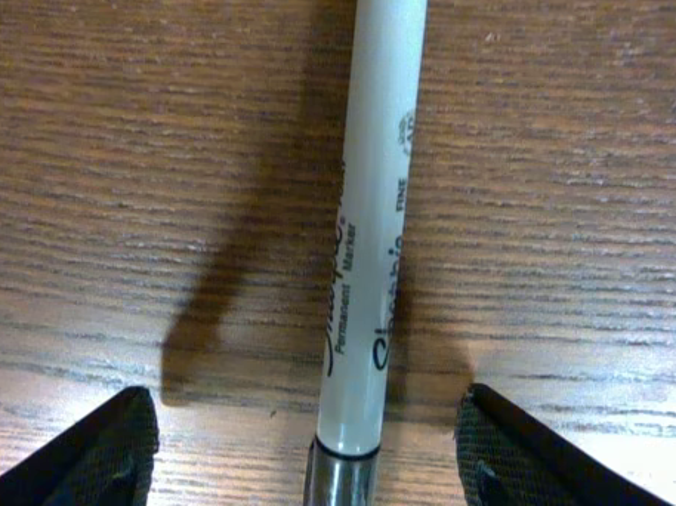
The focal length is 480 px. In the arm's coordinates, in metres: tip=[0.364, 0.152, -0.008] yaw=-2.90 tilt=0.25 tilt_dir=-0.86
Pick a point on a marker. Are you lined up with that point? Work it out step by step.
Marker: pixel (389, 2)
Where the gripper would land: (308, 410)
Offset right in the picture ≈ 0.012 m
Offset up in the picture ≈ 0.074 m
Picture right, in the arm's axes = (cos(yaw), sin(yaw)) = (cos(-2.90), sin(-2.90)) = (-0.971, -0.239)
Picture up, in the arm's axes = (-sin(yaw), cos(yaw)) = (0.239, -0.971)
Move = offset right × picture right + offset up × picture up = 0.012 × (-0.971, -0.239) + 0.074 × (0.239, -0.971) = (0.006, -0.075) m
New position = tip + move = (0.364, 0.152) + (0.006, -0.075) = (0.370, 0.077) m
Distance to move = √(0.006² + (-0.075)²) = 0.075 m
Lined up (within 0.02 m)? 0.075 ≥ 0.02, so no
